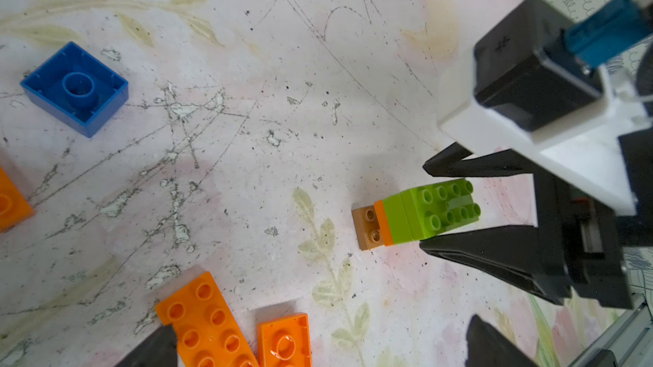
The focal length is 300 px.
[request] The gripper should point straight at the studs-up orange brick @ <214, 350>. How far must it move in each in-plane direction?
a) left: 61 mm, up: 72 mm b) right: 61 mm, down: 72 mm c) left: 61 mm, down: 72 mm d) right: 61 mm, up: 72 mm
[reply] c
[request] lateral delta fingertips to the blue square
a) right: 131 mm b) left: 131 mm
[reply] b
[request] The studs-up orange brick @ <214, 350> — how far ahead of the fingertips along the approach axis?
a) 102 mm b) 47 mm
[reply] b
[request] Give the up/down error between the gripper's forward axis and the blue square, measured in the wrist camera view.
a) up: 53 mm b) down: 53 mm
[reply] a
